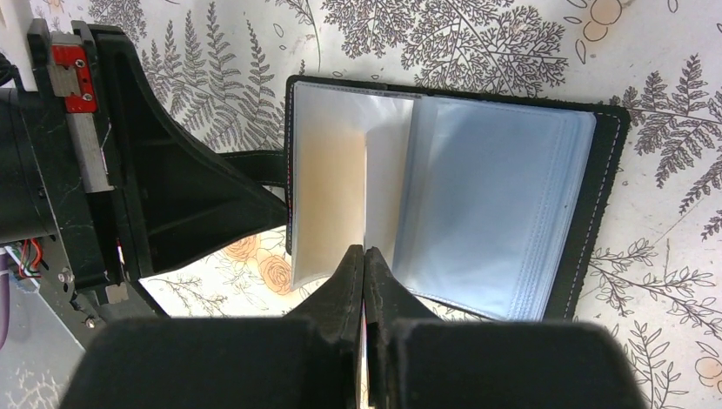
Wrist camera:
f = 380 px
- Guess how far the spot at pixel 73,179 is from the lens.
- Roughly 5.0 in.
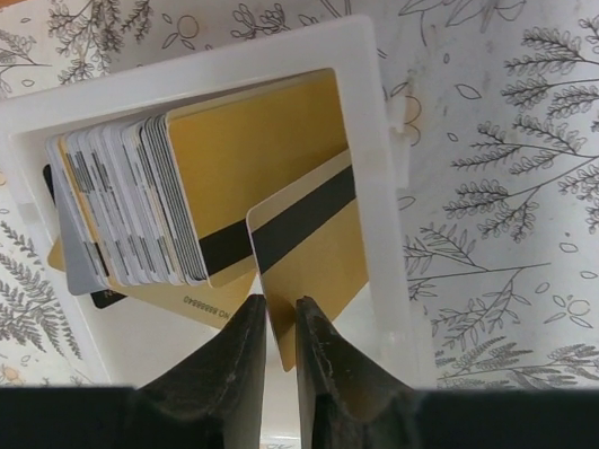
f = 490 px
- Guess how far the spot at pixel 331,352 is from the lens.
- Roughly 3.8 in.
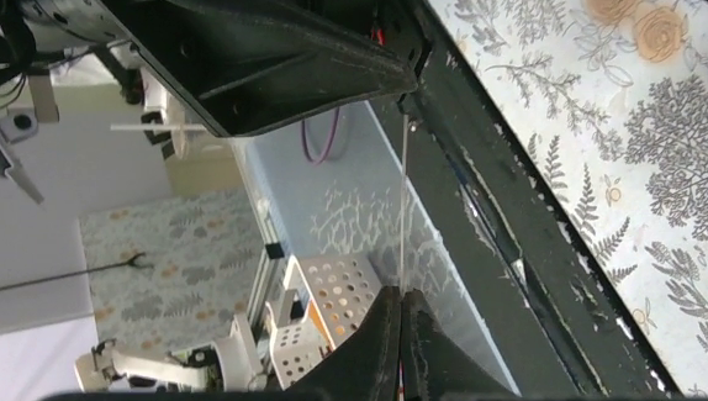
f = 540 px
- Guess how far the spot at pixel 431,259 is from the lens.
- Roughly 19.0 in.
